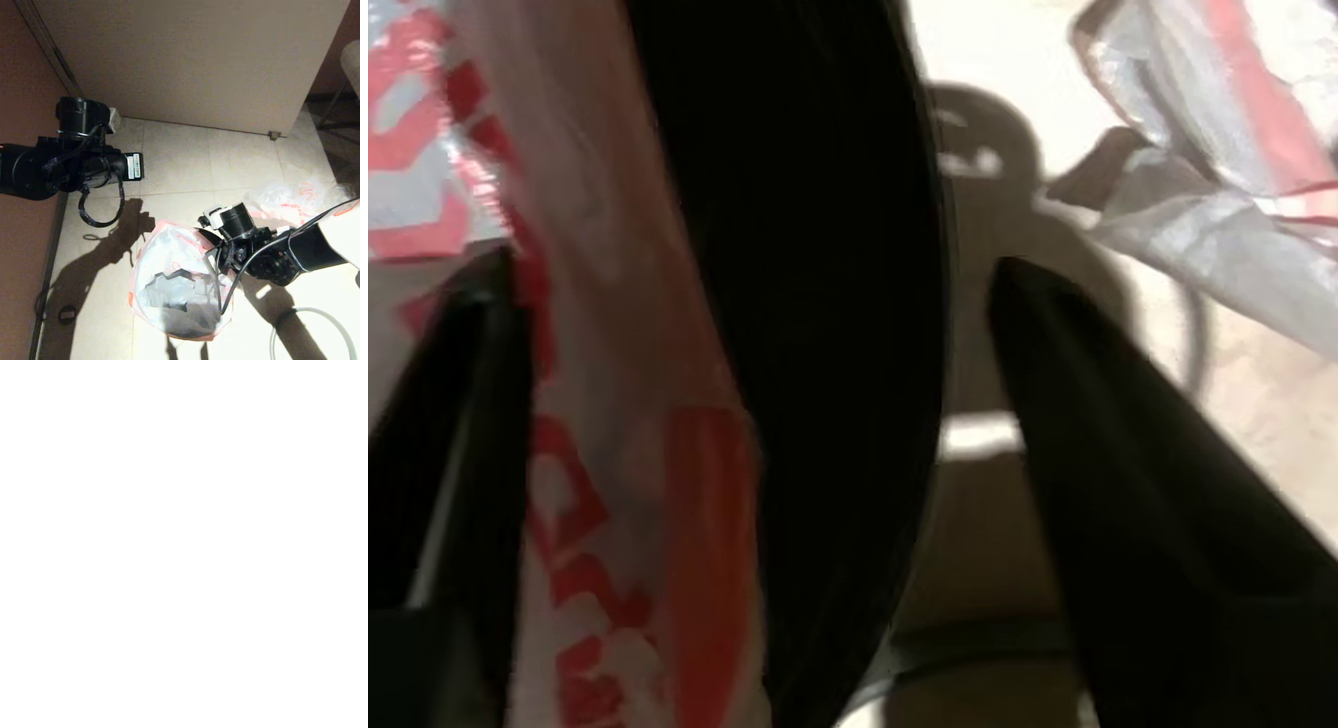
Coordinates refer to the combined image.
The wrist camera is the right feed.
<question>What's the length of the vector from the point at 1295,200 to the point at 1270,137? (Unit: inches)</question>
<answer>Estimated: 0.9 in.</answer>
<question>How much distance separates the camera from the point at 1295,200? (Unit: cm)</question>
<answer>33.5 cm from the camera.</answer>
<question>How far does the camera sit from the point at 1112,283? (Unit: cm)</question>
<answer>About 43.3 cm from the camera.</answer>
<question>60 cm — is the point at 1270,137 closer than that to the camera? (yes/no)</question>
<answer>Yes.</answer>
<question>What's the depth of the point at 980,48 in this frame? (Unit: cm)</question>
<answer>About 39.5 cm.</answer>
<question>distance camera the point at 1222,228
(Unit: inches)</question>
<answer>Looks like 13.1 in.</answer>
